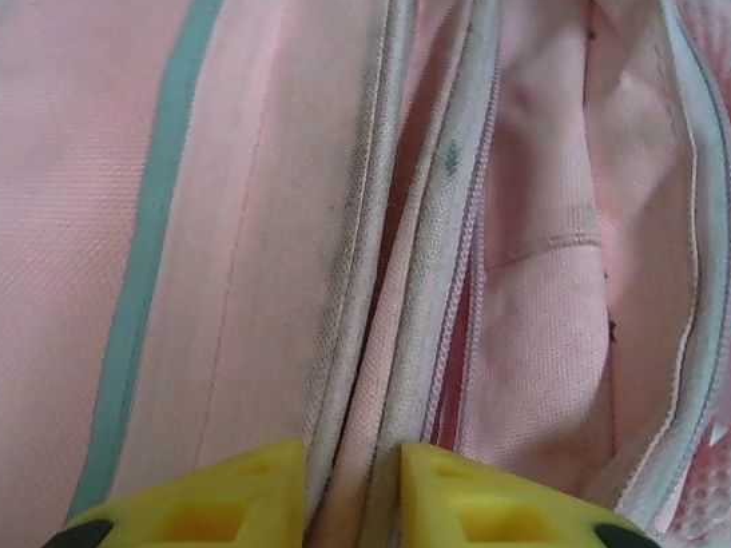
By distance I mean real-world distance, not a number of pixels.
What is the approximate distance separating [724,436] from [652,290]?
3.0 centimetres

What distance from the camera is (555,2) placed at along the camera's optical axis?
5.22 inches

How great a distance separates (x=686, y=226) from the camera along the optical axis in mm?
106

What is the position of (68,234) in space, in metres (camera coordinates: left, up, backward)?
(0.080, 0.011, -0.138)

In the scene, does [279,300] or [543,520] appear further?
[279,300]

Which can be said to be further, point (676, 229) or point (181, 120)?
point (181, 120)

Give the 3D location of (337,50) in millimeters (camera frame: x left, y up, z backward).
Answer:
(7, 53, -124)

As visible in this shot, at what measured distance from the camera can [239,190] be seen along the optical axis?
0.125 m

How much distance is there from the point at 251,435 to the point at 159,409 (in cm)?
2.6

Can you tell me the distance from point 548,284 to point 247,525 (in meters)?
0.077

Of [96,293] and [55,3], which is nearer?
[96,293]

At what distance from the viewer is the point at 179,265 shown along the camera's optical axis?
0.125m

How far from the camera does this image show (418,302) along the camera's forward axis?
9.5 cm

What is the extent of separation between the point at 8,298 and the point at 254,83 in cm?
8.7

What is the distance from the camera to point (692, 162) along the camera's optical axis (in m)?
0.108

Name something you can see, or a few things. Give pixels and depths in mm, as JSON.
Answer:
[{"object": "backpack", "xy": [251, 219], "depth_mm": 122}]

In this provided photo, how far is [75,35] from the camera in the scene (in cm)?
16.3

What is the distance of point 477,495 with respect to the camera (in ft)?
0.236
